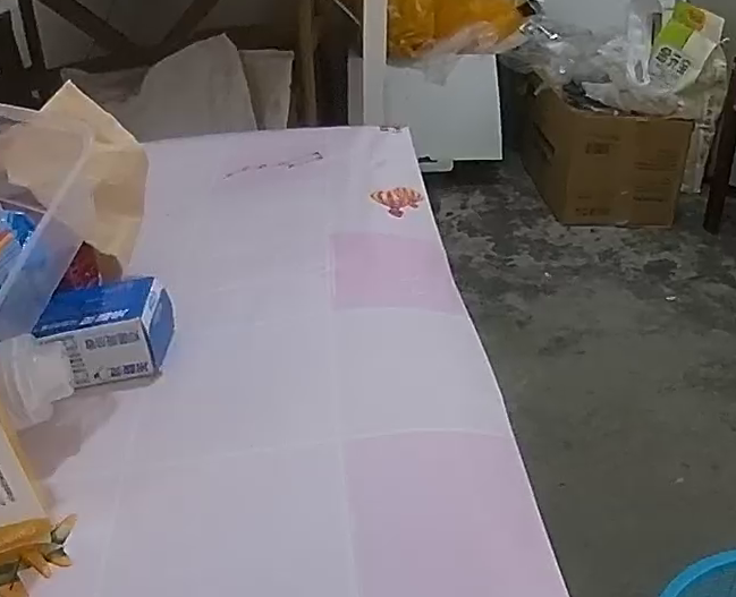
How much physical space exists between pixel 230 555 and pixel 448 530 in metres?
0.08

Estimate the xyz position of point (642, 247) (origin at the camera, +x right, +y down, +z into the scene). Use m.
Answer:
(0.597, -0.132, 1.478)

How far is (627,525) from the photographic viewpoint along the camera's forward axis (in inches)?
32.18

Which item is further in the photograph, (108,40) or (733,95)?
(108,40)

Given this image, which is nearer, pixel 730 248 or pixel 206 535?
pixel 206 535

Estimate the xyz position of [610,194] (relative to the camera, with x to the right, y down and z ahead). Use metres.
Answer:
(0.538, -0.256, 1.534)

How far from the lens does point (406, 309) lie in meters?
0.38

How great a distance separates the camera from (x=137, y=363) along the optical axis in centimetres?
33.1

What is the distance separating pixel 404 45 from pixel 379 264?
146.7cm

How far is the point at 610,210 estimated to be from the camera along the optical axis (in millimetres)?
1556

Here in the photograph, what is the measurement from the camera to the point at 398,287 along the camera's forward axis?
398mm

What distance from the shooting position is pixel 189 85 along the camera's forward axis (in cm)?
142.2

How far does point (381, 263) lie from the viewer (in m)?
0.42

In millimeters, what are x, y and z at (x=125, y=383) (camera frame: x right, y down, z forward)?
(-122, 36, 336)

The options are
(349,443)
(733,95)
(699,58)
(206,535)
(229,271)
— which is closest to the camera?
(206,535)

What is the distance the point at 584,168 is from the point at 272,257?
122.6 cm

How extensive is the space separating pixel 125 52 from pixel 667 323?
4.861 ft

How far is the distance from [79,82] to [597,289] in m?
1.21

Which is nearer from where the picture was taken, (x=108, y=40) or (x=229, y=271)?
(x=229, y=271)

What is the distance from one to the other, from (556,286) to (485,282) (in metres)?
0.14

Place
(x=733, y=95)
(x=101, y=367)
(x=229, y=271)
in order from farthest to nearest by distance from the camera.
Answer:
(x=733, y=95), (x=229, y=271), (x=101, y=367)

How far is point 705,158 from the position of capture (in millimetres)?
1622

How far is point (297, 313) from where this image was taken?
37.9 centimetres
